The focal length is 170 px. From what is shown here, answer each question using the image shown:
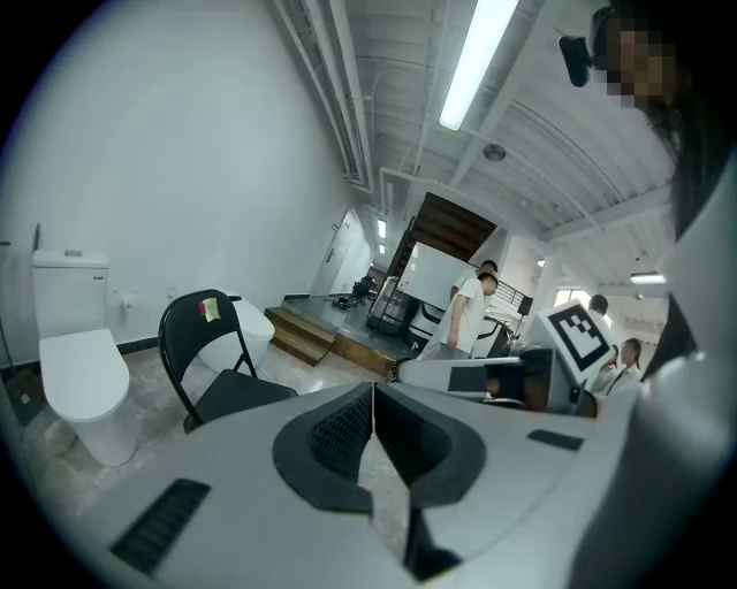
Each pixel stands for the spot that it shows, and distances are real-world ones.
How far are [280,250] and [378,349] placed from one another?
184.2 cm

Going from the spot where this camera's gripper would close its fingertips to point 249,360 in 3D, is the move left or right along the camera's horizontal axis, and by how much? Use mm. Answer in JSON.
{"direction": "left", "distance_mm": 610}

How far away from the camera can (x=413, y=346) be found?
2811 millimetres

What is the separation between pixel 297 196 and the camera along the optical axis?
1.851m

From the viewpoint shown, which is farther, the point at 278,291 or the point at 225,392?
the point at 278,291

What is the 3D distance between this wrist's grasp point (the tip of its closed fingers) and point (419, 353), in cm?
292.2

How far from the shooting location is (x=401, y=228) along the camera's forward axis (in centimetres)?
448.0

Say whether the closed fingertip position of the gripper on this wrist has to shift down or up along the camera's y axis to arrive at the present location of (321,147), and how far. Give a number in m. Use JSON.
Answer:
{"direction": "up", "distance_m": 1.943}

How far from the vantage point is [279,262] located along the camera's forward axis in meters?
2.101

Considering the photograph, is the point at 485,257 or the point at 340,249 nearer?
the point at 485,257

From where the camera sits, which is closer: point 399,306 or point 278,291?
point 278,291

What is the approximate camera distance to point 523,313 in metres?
2.653

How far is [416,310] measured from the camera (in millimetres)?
3439

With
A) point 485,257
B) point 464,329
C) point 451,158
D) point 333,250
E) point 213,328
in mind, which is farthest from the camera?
point 333,250

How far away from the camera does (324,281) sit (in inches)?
154.37

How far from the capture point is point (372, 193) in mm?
2900

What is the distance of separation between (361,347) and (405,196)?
281.9 cm

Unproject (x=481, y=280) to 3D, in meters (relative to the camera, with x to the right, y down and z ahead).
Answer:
(1.146, -0.177, 1.643)

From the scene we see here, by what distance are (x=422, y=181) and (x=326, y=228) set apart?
176.9 cm

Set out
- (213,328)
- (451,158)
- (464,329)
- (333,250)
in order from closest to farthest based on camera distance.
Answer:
(213,328) → (464,329) → (451,158) → (333,250)

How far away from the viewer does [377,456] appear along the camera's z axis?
98.1 centimetres

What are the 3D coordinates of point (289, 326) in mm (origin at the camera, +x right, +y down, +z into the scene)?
(-1090, 385, 2149)

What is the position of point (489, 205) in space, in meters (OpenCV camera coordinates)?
(1.675, -1.311, 2.034)

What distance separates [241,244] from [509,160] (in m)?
2.978

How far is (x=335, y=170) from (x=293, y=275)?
5.812 feet

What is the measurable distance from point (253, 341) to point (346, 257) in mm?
3868

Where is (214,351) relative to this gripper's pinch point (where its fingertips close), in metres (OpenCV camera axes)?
(-1.145, 0.341, 0.861)
